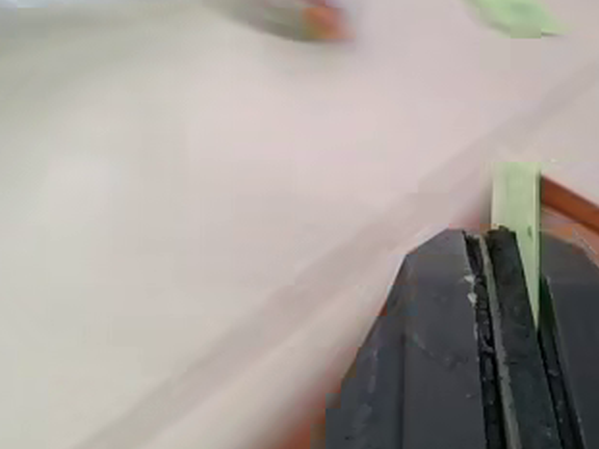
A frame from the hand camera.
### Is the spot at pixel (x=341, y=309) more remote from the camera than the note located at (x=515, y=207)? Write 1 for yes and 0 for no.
1

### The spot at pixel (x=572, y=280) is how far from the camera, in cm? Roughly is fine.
7 cm

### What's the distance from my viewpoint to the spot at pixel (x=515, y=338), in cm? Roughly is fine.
7 cm

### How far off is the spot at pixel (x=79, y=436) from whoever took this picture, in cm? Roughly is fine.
25 cm

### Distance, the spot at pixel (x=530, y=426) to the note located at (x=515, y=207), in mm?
35 mm

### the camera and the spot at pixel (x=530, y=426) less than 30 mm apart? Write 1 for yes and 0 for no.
0

